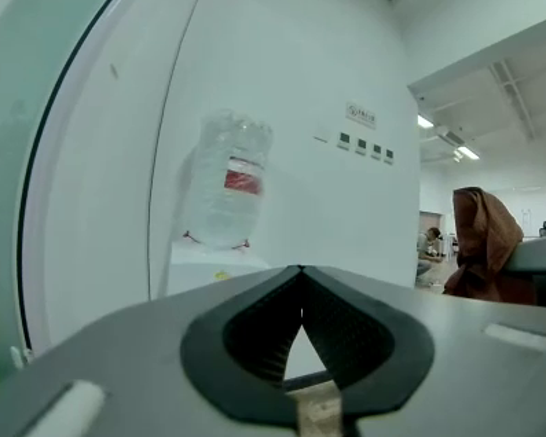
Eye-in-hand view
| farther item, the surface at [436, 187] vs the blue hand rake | not visible |
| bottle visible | yes |
